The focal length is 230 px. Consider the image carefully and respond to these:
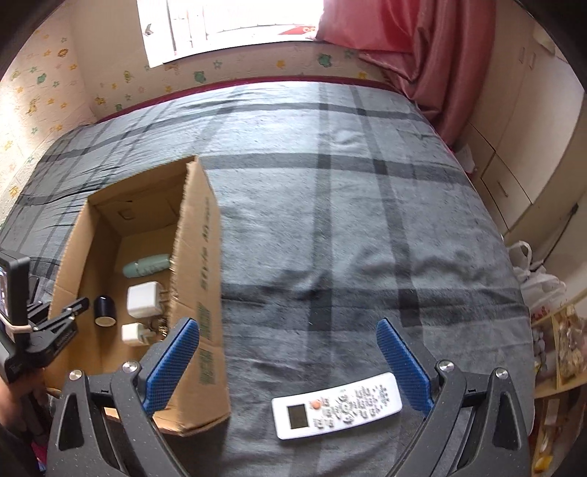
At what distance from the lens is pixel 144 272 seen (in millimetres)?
278

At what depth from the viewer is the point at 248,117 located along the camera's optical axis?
0.548 m

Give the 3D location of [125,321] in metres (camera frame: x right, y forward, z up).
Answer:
(-0.238, 0.255, -0.097)

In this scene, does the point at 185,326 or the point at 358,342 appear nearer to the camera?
the point at 185,326

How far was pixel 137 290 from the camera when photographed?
25.1cm

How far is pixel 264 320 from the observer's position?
257mm

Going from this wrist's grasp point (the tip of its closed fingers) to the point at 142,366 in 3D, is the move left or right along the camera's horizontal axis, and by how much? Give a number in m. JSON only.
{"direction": "left", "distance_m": 0.058}

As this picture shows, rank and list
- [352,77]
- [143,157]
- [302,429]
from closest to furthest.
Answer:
[302,429]
[143,157]
[352,77]

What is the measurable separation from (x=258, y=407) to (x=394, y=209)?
1.133ft

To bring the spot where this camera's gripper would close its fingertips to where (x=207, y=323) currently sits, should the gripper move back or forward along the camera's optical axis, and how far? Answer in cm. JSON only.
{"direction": "forward", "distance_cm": 7.5}

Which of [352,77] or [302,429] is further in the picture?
[352,77]

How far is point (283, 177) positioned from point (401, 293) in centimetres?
27.8

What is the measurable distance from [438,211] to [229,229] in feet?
1.177

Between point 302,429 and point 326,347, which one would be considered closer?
point 302,429

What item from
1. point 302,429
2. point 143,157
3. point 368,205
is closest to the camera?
point 302,429

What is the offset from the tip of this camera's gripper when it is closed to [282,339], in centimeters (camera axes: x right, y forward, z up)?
(-0.9, 11.4, -5.9)

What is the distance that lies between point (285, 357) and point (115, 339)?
0.249m

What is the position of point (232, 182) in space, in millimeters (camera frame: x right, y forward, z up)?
(-106, 395, 134)

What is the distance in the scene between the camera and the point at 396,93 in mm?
643

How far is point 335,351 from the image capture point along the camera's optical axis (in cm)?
23.1

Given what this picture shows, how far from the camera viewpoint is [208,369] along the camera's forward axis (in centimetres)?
18.1

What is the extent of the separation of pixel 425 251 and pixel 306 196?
21.0 centimetres

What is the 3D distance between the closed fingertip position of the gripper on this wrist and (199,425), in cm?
12.5

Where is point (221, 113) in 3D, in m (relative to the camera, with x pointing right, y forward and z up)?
(-0.211, 0.585, 0.443)

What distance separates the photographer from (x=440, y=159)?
0.417m

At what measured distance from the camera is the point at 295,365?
0.738 ft

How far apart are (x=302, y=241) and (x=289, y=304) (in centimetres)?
9.3
